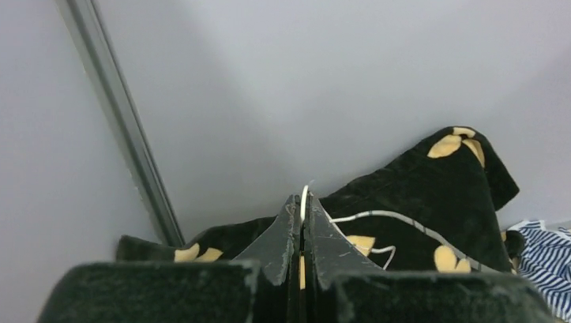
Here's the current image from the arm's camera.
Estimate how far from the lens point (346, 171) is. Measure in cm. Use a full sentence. The distance from the camera to point (346, 171) is 61.0 centimetres.
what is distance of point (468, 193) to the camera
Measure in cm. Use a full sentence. From where the picture was taken, point (468, 193) is about 54.1 centimetres away.
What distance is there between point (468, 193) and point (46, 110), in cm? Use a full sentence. The 3D distance between point (468, 193) and point (46, 110) comes to 56.7 centimetres.
